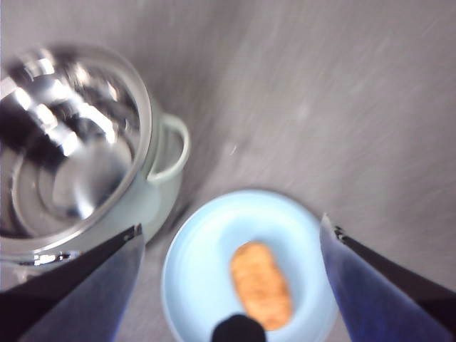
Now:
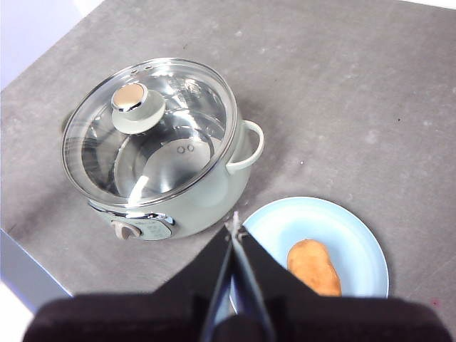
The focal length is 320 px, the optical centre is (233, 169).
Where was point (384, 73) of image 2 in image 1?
[310, 33]
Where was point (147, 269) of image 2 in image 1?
hidden
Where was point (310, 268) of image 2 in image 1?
[254, 278]
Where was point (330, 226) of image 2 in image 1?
[272, 219]
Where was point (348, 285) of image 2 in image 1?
[296, 281]
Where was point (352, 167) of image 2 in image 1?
[287, 148]
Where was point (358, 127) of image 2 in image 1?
[289, 101]
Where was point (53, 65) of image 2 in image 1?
out of view
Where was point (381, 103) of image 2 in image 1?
[310, 69]
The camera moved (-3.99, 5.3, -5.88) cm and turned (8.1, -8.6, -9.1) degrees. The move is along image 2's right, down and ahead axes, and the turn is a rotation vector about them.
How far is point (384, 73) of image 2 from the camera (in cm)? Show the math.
Same point in image 1: (310, 33)
Lens distortion: small
Without the rotation = (310, 33) rotated by (-8.1, 8.6, 9.1) degrees = (376, 95)
Shift in y = 95 − 73 = 22 px
Pixels from centre = 95 − 169 = -74 px
Depth = (focal length × move down − pixels from centre × move ahead) / shift = (320 × 5.3 − (-74) × (-5.88)) / 22 = (1696 − 435.12) / 22 = 1260.88 / 22 = 57.3 cm
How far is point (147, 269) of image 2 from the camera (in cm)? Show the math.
Same point in image 1: hidden, so can't triangulate
Estimated depth ≈ 47.5 cm
